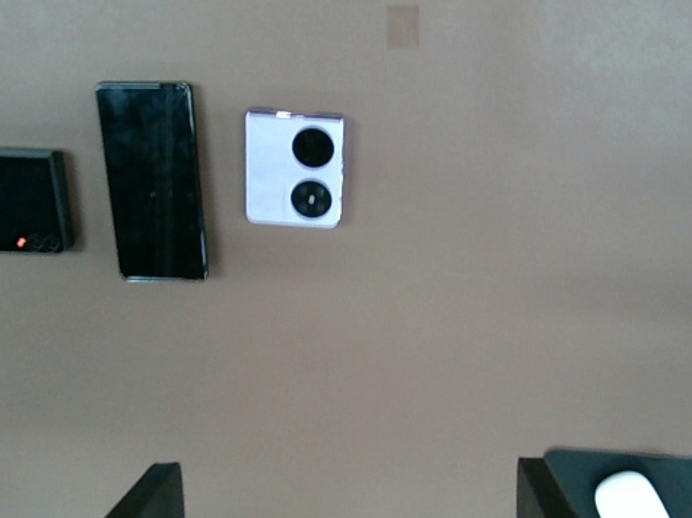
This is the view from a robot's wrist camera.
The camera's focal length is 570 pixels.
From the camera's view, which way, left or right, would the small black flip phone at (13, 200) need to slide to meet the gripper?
right
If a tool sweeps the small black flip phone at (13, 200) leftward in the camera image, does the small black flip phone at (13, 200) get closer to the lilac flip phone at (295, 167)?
no
